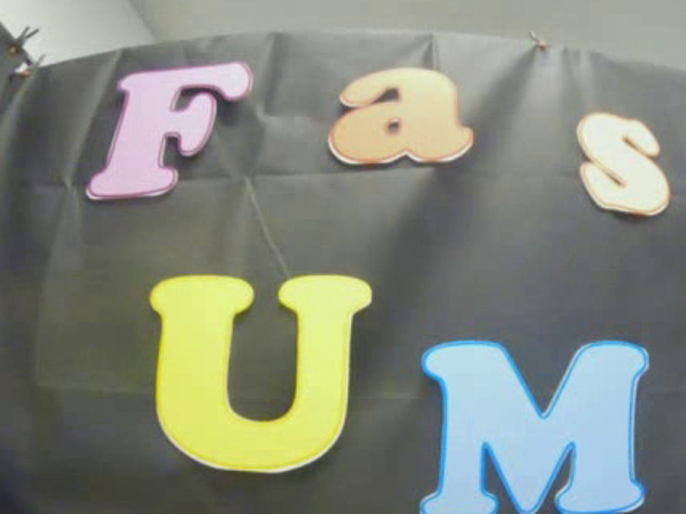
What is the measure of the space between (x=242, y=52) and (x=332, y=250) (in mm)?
549

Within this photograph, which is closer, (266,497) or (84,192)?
(266,497)

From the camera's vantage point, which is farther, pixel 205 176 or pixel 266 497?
pixel 205 176

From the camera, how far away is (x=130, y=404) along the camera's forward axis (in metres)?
0.739

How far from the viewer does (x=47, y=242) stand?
0.875 meters

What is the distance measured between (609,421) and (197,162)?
0.843 metres

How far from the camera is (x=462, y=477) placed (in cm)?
64.4

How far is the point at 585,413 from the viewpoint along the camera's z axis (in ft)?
2.144

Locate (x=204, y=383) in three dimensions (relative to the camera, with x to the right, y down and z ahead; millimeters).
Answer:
(-214, 211, 735)

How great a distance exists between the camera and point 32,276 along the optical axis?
85.6 cm

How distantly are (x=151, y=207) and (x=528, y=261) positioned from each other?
0.636m

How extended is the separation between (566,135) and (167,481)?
93.0cm

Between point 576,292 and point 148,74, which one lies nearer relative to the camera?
point 576,292

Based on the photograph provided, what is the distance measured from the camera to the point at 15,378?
78.3 centimetres

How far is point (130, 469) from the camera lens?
700mm

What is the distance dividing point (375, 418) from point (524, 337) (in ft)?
0.863

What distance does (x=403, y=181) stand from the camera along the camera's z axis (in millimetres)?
818

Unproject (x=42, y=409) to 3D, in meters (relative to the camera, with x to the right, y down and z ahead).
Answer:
(-0.539, 0.274, 0.754)

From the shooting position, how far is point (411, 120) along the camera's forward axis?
863mm

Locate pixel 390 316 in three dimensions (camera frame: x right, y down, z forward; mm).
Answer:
(70, 99, 750)

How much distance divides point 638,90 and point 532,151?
31.6cm
